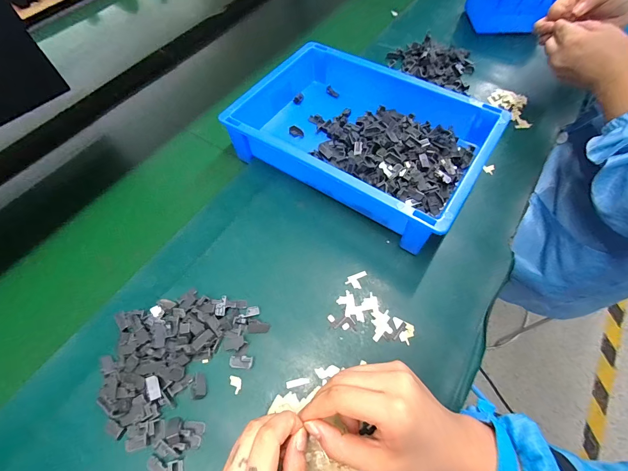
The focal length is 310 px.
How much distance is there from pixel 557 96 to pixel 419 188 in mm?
335

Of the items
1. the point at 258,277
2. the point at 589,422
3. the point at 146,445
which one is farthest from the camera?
the point at 589,422

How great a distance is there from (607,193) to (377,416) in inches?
15.99

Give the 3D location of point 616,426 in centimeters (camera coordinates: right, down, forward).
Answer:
(84.5, 53.3, 86.3)

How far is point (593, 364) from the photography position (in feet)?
3.082

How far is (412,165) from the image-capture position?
38.6 centimetres

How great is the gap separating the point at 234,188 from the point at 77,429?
0.287 m

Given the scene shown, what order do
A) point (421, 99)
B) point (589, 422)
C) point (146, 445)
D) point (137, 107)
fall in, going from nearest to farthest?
point (146, 445) → point (421, 99) → point (137, 107) → point (589, 422)

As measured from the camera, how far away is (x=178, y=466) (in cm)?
26.7

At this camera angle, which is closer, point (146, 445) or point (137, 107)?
point (146, 445)

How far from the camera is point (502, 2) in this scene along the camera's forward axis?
0.542m

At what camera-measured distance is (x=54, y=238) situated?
0.392m

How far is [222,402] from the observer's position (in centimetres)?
29.1

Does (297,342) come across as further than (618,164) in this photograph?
No

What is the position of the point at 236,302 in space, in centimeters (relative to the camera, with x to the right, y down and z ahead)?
(-8.2, 7.2, 33.1)

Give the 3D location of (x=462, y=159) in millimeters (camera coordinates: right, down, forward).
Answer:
(194, -99, 405)

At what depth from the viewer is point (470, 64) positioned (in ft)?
1.739

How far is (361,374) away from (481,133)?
34.1 centimetres

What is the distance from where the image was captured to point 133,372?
291 millimetres

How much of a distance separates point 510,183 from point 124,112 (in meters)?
0.598

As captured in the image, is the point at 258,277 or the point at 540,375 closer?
the point at 258,277

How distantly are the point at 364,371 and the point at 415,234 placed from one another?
153 mm

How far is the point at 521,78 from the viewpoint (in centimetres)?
52.4
